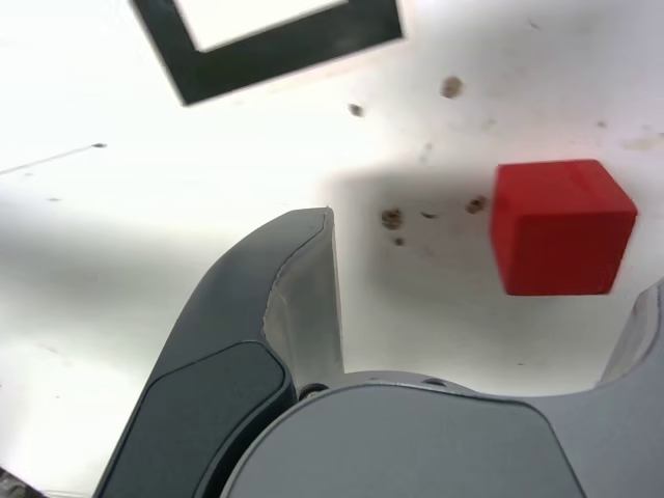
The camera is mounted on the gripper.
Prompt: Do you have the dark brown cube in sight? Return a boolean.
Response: False

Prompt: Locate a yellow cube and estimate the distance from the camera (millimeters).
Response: There isn't a yellow cube in this view.

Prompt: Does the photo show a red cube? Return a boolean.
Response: True

